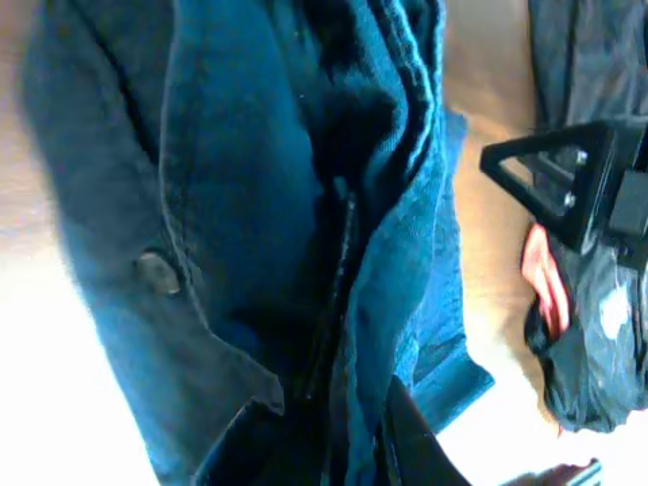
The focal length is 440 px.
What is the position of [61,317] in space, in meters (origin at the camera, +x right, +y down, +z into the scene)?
(-0.134, 0.038, 0.234)

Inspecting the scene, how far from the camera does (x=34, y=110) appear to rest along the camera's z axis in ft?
0.74

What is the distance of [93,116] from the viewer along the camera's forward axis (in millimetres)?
231

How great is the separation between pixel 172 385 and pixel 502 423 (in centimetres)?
35.9

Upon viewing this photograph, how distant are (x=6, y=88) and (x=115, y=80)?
0.157ft

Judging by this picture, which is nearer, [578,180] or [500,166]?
[578,180]

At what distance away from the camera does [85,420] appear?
0.24m

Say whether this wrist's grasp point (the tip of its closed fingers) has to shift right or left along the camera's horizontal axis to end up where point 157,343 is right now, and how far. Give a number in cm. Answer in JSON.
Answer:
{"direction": "left", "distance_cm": 9.7}

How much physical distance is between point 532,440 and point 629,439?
0.31 metres

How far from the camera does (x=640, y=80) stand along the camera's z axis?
556mm

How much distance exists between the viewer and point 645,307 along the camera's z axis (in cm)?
63.0

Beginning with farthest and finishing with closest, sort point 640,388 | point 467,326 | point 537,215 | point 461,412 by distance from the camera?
point 640,388 → point 467,326 → point 461,412 → point 537,215

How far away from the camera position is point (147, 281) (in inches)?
9.49

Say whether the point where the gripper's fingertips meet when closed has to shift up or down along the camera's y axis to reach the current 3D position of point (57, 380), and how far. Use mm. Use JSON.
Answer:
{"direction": "down", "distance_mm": 36}

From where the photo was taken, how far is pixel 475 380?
374 millimetres

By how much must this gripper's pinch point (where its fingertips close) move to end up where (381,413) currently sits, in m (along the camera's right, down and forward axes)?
(0.003, -0.004, -0.020)

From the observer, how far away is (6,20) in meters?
0.22

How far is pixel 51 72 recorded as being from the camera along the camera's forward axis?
0.744 feet

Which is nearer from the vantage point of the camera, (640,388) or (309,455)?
(309,455)

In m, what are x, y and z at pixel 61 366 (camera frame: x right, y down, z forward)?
(-0.134, 0.064, 0.234)

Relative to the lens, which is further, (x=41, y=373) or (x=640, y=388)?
(x=640, y=388)

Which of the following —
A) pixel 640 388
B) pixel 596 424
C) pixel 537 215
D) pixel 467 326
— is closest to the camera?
pixel 537 215

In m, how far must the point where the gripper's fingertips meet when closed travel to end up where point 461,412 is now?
0.31

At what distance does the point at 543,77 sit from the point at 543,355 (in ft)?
1.01

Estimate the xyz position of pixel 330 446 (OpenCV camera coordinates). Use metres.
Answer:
(0.001, 0.030, 0.065)

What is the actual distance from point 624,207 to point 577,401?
401 mm

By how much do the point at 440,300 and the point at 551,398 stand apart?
230mm
